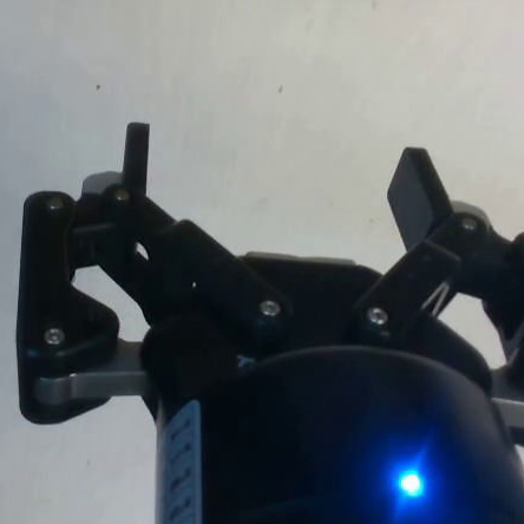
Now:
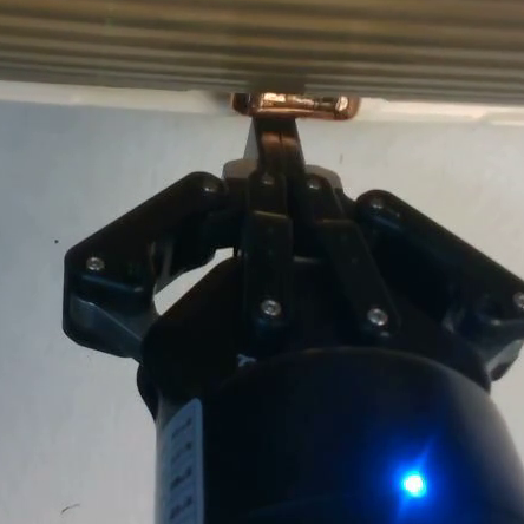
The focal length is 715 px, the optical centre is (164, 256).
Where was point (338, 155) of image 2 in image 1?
[368, 3]
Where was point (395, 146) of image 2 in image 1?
out of view
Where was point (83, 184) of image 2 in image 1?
[121, 31]
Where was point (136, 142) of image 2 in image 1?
out of view
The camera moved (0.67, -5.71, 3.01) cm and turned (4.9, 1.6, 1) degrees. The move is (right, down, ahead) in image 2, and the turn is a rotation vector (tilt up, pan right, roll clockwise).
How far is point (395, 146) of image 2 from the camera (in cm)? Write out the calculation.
Same point in image 1: out of view, so can't triangulate
Depth by eye ~ 41.2 cm
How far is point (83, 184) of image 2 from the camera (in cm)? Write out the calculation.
Same point in image 1: (121, 31)
Lens distortion: small
Without the rotation = (121, 31) rotated by (-4.9, -1.6, -1) degrees = (99, 97)
Shift in y = 97 - 184 = -87 px
Pixels from centre = 97 - 256 = -159 px
Depth = (focal length * move down - pixels from centre * move ahead) / shift = (715 * (-5.71) - (-159) * 3.01) / (-87) = (-4082.65 - (-478.59)) / (-87) = -3604.06 / (-87) = 41.4 cm
